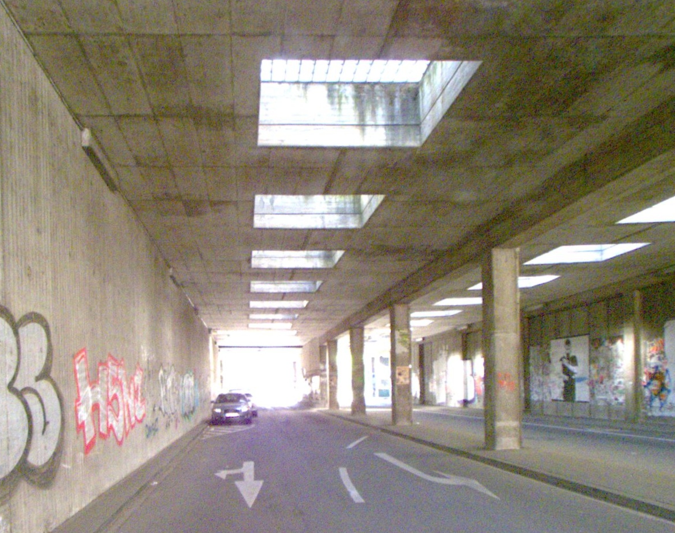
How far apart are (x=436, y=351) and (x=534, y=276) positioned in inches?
840

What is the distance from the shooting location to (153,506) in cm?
671

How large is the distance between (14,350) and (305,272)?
436 inches

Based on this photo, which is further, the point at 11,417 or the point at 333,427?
the point at 333,427

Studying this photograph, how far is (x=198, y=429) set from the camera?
18949 millimetres

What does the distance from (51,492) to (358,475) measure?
577cm

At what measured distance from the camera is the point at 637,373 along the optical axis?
19.3 m

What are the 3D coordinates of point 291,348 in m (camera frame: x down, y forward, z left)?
(6.97, 45.22, 4.31)

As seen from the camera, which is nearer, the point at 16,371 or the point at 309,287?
the point at 16,371

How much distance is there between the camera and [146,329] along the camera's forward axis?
10653 mm

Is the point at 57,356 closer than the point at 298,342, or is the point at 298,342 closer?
the point at 57,356

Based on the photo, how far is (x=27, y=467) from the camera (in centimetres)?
429

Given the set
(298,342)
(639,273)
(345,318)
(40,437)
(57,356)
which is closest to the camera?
(40,437)

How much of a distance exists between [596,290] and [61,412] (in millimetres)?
20691

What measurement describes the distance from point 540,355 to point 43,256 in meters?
23.9

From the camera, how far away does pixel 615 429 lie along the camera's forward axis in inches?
713

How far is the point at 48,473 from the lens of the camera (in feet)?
15.6

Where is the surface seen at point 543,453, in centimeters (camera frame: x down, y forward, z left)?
(412, 1174, -444)

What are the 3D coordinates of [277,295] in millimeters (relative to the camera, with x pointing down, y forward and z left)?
(1014, 18763, 2269)

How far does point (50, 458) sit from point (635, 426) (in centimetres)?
1891

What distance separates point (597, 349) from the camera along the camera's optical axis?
21.7 metres

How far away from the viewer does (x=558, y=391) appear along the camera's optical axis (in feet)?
78.1

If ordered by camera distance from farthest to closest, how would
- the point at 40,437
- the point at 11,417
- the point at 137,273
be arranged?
the point at 137,273 → the point at 40,437 → the point at 11,417
